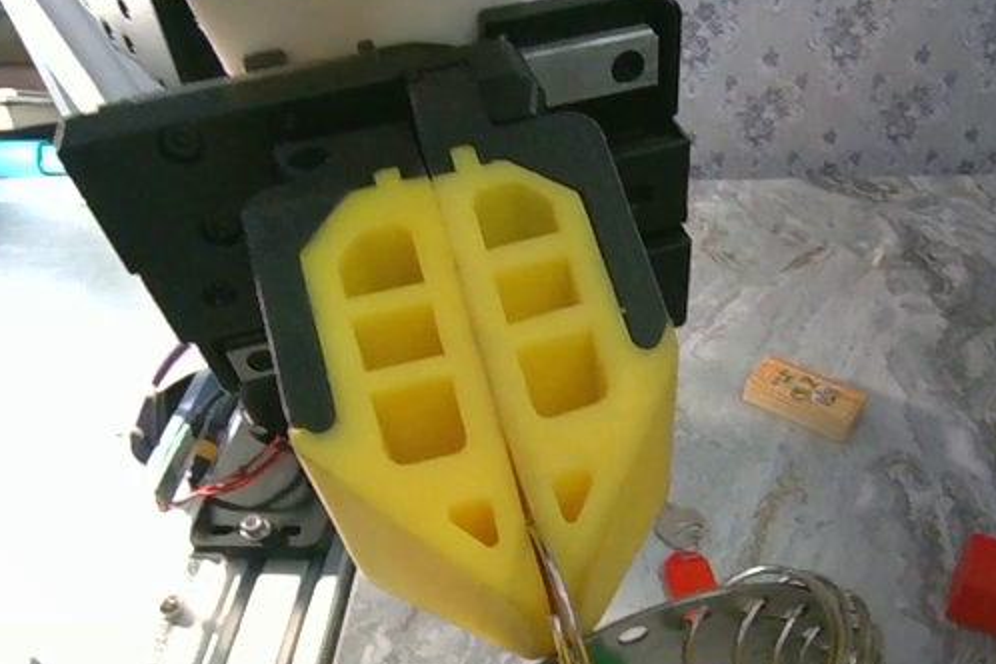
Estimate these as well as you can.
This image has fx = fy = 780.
- Which is nearer to bumping into the bottom border of the picture: the small wooden block at (803, 395) or the red key at (687, 573)?
- the red key
- Would someone who claims the red key at (687, 573) lies right of the image centre be mistaken?
- no
